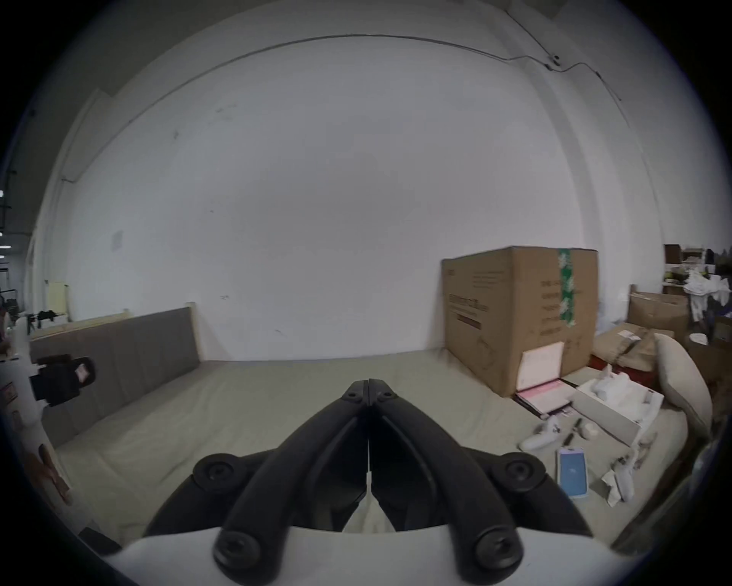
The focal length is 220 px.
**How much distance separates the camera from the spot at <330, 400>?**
69.2 centimeters

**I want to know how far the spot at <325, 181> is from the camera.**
109.5 centimeters

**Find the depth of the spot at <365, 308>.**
114.3 centimeters

